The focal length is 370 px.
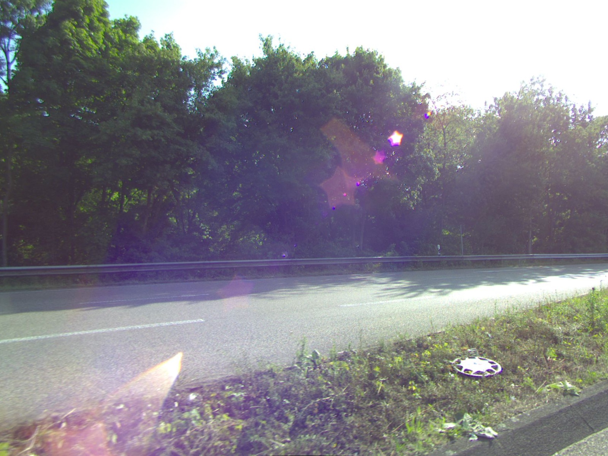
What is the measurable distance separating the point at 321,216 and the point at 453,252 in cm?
1039

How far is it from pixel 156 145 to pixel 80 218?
7.40m

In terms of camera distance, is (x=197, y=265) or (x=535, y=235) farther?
(x=535, y=235)

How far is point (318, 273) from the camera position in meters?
16.2

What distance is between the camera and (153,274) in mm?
16223

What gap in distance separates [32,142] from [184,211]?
512 inches

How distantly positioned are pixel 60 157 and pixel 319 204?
45.5 ft

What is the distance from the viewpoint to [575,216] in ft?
114

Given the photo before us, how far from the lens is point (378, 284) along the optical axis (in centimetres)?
1173

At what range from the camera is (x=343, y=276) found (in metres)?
14.6

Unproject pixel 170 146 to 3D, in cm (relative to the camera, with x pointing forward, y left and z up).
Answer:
(1518, 541, 315)

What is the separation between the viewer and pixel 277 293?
9794 mm

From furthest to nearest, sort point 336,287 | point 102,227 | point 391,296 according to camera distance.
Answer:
point 102,227, point 336,287, point 391,296

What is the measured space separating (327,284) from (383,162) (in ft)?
42.0

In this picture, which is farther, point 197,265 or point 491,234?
point 491,234

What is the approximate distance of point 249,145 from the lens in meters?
19.6

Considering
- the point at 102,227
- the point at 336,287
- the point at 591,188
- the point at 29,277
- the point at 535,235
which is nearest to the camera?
the point at 336,287

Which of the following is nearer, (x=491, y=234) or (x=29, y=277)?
(x=29, y=277)

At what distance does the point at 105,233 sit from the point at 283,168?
942 centimetres

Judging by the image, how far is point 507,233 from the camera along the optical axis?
32.3 meters

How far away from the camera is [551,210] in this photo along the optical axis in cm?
3948

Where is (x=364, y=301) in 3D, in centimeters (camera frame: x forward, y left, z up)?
(841, -137, -160)

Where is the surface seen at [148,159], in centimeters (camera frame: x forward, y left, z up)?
(1761, 732, 306)
